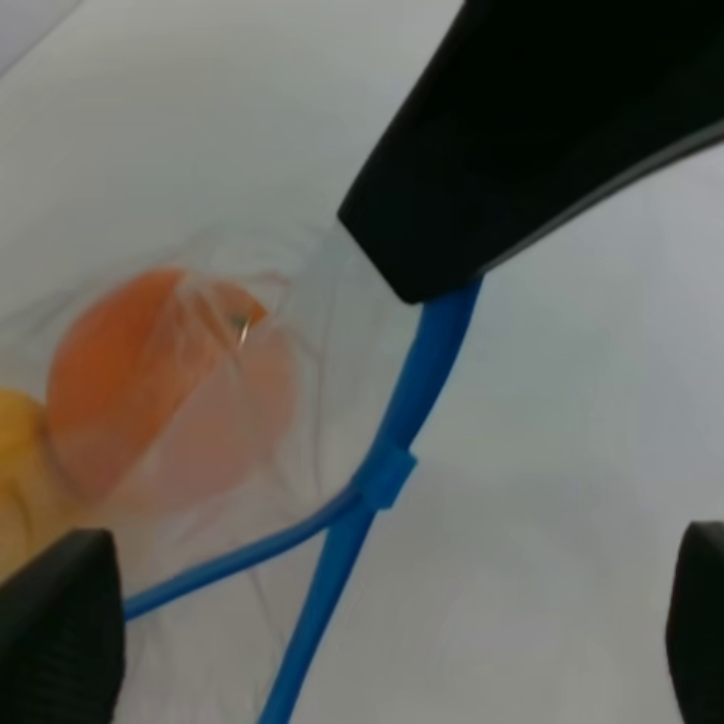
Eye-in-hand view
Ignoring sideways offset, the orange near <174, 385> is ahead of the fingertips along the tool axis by 9 inches.
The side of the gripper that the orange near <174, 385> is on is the left.
